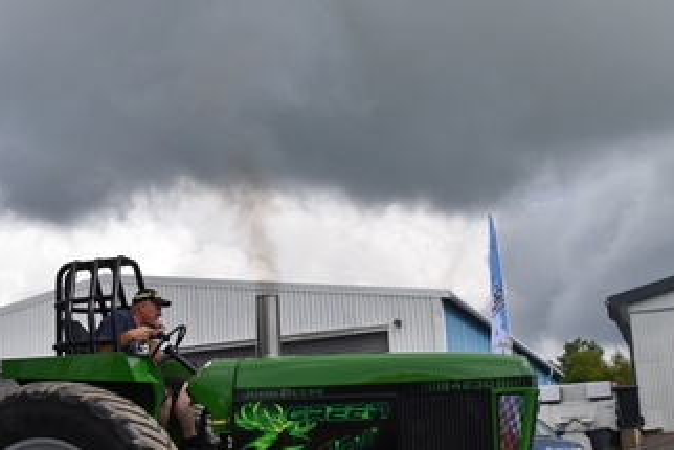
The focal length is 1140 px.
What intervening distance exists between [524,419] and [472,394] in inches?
14.0

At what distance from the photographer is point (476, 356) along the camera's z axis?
7.09 metres

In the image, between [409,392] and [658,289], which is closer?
[409,392]

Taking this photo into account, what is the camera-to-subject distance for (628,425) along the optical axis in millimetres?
29384

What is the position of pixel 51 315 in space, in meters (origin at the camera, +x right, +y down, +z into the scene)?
(-8.05, 2.55, 32.28)

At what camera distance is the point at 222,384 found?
7.22m

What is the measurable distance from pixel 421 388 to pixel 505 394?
1.69 feet

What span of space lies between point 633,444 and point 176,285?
12.9 meters

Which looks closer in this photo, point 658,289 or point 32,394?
point 32,394

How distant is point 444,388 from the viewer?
7.00 m

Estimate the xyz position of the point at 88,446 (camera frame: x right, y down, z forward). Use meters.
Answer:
(-1.43, 1.28, 6.58)

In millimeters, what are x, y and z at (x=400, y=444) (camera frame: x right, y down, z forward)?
(391, 1347, 6932)

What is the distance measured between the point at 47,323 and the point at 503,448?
90.0 ft

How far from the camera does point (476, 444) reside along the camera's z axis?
689 centimetres

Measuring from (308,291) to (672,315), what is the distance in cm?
1161

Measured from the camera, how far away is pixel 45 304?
32.5 m

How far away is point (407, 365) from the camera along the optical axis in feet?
23.4

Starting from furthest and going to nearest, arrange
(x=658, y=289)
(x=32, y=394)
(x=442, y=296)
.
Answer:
(x=658, y=289), (x=442, y=296), (x=32, y=394)

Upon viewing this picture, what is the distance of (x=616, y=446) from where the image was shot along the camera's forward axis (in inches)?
1135

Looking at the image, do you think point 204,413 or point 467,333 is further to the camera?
point 467,333

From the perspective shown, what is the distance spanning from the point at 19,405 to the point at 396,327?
71.4 ft

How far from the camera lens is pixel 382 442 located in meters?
6.95

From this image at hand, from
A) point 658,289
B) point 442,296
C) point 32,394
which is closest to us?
point 32,394
